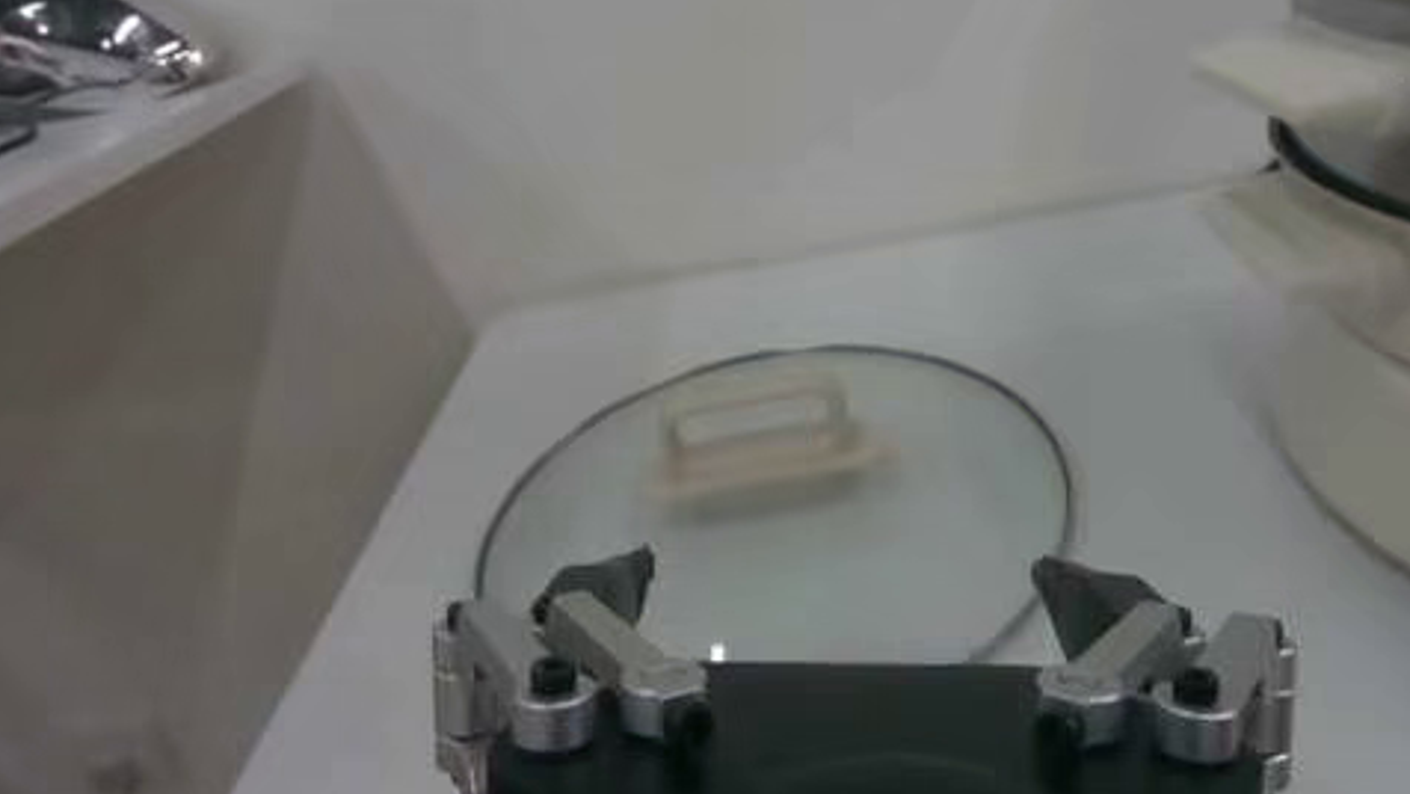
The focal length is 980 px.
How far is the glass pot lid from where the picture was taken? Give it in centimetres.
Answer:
45.9 centimetres.
